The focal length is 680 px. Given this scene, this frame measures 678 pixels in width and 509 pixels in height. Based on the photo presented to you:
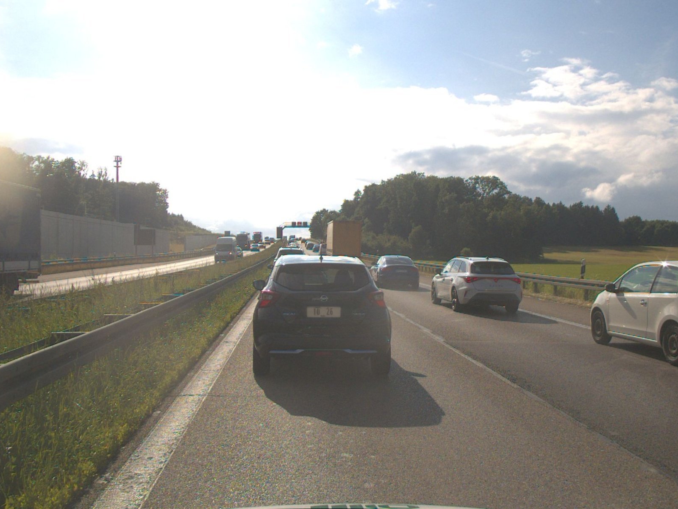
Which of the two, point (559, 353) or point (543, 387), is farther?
point (559, 353)

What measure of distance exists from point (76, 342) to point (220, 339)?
6198mm

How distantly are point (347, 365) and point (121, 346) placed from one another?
301cm

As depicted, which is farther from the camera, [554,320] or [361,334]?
[554,320]

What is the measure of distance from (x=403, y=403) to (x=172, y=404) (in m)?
2.34

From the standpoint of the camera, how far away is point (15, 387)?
4853 millimetres

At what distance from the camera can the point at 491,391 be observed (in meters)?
7.71

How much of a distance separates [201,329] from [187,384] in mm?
4022

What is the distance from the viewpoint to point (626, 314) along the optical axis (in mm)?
11472

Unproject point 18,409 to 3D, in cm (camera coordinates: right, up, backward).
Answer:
(-239, -110, -508)

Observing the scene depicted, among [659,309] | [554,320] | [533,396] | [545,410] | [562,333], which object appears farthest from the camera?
[554,320]

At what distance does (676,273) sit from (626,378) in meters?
2.55

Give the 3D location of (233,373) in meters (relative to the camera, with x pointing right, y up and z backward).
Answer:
(-1.33, -1.43, -8.57)

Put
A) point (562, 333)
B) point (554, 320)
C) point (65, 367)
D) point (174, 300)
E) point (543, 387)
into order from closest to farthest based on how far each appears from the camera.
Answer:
point (65, 367) < point (543, 387) < point (174, 300) < point (562, 333) < point (554, 320)

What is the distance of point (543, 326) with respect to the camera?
1507cm

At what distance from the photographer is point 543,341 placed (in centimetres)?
1229

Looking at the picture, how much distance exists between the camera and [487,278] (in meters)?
17.9

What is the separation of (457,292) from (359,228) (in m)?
42.0

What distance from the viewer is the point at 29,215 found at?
1034 inches

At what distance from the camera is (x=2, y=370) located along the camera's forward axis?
4.81m

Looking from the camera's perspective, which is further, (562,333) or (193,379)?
(562,333)

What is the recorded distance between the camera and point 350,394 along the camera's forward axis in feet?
24.7

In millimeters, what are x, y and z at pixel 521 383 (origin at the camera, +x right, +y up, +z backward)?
(2180, -1463, -8199)
